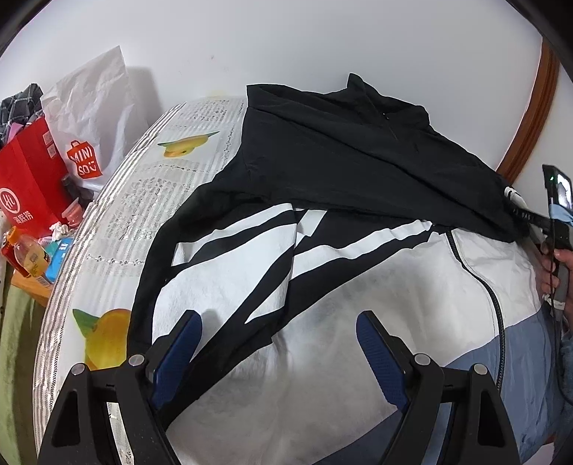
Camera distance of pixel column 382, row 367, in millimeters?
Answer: Around 74 mm.
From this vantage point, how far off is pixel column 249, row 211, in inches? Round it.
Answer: 7 in or so.
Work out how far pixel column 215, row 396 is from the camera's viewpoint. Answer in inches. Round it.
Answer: It's about 3 in away.
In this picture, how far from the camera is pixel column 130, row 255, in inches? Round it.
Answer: It's 6 in away.
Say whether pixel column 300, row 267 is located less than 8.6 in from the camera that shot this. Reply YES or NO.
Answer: YES
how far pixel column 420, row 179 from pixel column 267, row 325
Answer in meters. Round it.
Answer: Around 0.27 m, point to point.
